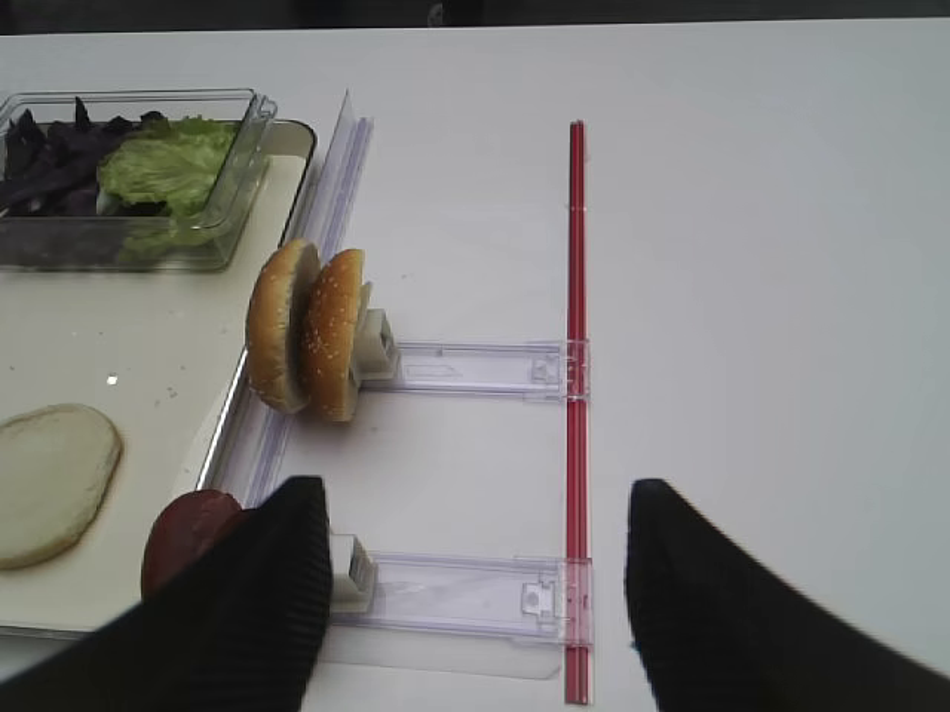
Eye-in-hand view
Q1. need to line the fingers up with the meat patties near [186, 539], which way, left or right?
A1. left

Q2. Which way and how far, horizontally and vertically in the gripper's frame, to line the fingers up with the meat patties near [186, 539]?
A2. 4.8 inches to the left, 4.9 inches down

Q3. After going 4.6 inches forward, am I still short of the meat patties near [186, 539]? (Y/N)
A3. Y

